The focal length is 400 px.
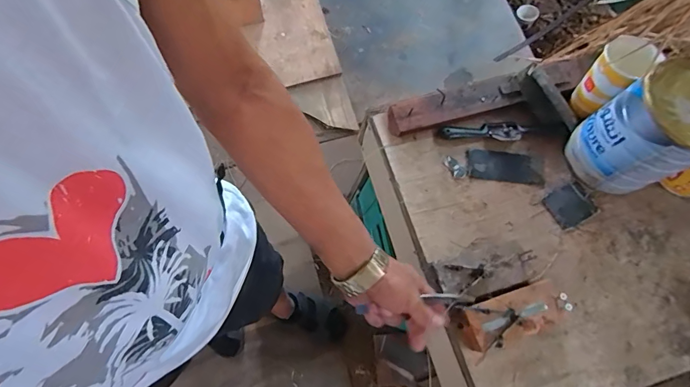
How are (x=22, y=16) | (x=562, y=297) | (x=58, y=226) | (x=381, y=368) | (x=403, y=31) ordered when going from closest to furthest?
(x=22, y=16), (x=58, y=226), (x=562, y=297), (x=381, y=368), (x=403, y=31)

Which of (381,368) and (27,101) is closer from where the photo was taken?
(27,101)

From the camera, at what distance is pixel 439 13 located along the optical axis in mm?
1660

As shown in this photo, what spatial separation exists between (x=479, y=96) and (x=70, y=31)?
0.587 metres

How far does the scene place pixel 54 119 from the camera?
159 mm

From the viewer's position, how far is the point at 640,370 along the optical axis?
54.3 cm

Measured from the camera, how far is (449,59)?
61.65 inches

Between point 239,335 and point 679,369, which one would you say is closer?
point 679,369

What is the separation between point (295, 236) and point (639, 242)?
3.118ft

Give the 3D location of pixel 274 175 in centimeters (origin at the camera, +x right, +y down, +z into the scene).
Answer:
(-6.9, -1.8, 38.8)

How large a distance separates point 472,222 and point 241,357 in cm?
95.6

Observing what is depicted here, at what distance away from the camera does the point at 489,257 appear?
550mm

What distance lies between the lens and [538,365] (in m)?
0.535

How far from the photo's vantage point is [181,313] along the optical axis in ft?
1.065

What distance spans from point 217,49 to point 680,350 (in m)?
0.672

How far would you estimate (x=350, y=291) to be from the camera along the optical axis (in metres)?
0.462

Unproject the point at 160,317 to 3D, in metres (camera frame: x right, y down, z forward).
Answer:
(-0.139, 0.093, 0.295)

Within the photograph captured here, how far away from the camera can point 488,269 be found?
0.540 metres

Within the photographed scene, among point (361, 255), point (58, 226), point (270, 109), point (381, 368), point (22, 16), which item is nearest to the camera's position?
point (22, 16)

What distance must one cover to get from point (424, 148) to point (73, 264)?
1.646ft

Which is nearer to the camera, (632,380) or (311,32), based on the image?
(632,380)

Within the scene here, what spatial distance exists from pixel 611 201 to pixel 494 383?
1.057 feet

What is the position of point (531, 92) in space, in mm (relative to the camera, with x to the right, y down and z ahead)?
(289, -158, 640)
